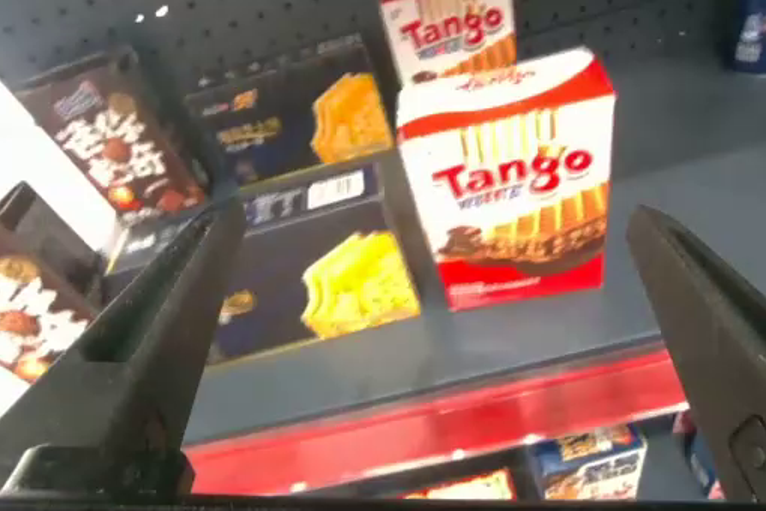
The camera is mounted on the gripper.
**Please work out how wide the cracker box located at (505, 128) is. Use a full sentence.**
From the image, the width of the cracker box located at (505, 128) is estimated at 97 mm.

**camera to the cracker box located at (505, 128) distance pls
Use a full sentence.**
The range from the camera to the cracker box located at (505, 128) is 227 mm.

